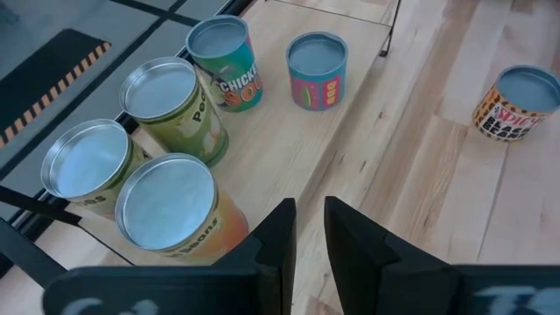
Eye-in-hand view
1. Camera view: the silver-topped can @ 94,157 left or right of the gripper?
left
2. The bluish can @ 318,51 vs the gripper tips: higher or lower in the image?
higher
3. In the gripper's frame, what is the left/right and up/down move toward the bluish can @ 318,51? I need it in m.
0.027 m to the right, then 0.062 m up
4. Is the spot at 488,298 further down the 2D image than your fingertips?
yes
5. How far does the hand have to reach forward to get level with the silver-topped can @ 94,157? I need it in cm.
10.9 cm
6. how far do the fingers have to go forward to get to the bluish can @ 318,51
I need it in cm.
22.7 cm
